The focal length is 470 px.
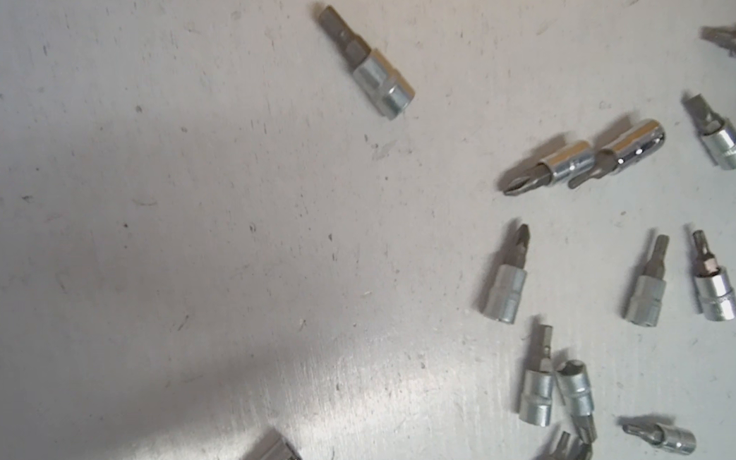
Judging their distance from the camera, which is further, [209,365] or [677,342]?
[677,342]

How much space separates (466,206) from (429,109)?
34 millimetres

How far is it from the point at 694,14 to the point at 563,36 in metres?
0.067

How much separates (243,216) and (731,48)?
0.209 m

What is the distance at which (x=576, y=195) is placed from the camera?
0.645ft

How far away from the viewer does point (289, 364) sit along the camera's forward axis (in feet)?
0.485

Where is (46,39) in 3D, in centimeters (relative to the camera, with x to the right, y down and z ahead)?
(-8.3, -4.6, 11.5)

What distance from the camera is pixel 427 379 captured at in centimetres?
17.1

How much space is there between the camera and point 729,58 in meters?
0.228

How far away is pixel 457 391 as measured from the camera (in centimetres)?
17.7

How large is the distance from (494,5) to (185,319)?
142 millimetres

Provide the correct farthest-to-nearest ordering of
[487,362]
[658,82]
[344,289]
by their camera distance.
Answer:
[658,82] > [487,362] > [344,289]

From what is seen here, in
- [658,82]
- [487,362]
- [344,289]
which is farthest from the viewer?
[658,82]

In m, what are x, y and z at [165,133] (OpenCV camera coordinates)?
(-0.057, -0.025, 0.129)

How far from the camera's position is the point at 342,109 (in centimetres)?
15.2

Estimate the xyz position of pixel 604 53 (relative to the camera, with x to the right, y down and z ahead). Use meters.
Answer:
(0.086, -0.061, 0.198)

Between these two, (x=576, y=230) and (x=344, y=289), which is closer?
(x=344, y=289)

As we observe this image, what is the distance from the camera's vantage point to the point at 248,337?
142mm

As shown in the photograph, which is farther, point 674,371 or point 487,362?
point 674,371

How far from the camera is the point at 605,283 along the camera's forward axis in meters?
0.205

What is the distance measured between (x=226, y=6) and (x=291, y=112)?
0.033 m

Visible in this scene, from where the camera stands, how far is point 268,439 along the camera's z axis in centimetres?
14.6

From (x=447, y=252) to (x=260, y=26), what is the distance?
9.2 centimetres
